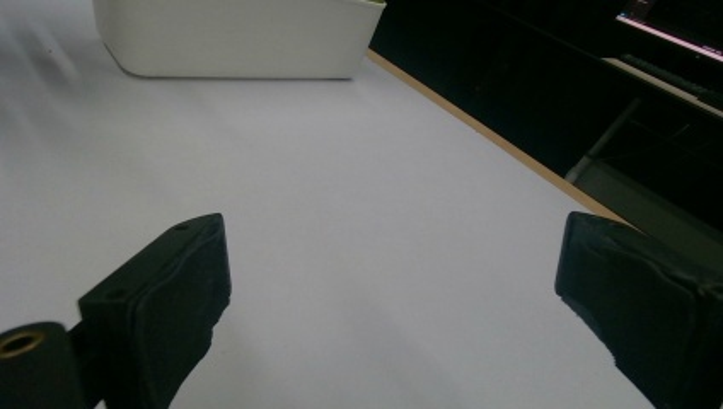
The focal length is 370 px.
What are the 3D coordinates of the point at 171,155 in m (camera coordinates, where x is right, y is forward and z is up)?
(-0.128, 0.250, 0.033)

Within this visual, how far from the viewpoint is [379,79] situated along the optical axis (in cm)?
50.9

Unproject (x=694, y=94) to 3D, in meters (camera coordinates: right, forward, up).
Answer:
(1.042, 1.149, 0.343)

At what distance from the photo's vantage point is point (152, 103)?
0.289m

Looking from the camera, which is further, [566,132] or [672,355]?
[566,132]

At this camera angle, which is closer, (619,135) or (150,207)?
(150,207)

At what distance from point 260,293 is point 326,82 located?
30.9 cm

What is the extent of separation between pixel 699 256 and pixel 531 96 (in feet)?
2.915

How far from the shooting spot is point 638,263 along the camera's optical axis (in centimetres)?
7.0

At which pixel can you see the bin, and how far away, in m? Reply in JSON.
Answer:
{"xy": [237, 40], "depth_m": 0.334}

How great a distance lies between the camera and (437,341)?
0.680 ft

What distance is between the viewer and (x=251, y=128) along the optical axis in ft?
1.011

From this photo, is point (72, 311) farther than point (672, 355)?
Yes

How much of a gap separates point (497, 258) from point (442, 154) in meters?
0.145

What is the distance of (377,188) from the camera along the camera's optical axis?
304mm

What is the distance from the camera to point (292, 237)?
231mm

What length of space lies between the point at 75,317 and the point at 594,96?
1.744 meters

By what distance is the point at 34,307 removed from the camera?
152 millimetres
